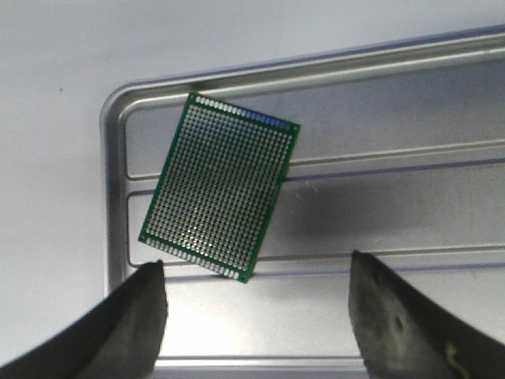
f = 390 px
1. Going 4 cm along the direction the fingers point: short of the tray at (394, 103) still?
Yep
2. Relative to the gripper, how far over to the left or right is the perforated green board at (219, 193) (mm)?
Left 17 mm
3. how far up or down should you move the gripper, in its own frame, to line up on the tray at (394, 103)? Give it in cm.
Up 4.3 cm
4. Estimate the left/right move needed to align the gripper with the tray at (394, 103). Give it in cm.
Right 6.2 cm
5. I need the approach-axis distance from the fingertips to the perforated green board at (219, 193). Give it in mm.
Approx. 75 mm
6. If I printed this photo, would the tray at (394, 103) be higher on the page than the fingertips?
Yep
